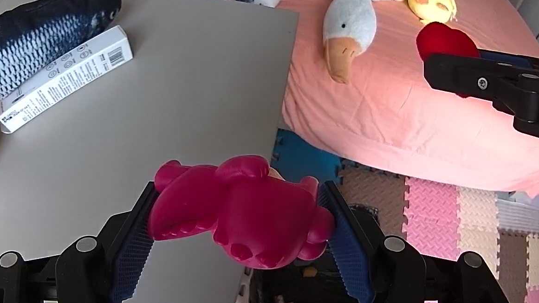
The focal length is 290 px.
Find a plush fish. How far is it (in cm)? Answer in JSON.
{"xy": [2, 49], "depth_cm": 16.0}
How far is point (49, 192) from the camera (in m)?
0.177
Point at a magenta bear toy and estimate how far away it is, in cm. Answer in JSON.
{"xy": [268, 221], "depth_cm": 8.7}
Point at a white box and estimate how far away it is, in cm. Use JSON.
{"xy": [105, 52], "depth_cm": 22.6}
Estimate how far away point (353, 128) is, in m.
0.832
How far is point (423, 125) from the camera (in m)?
0.742
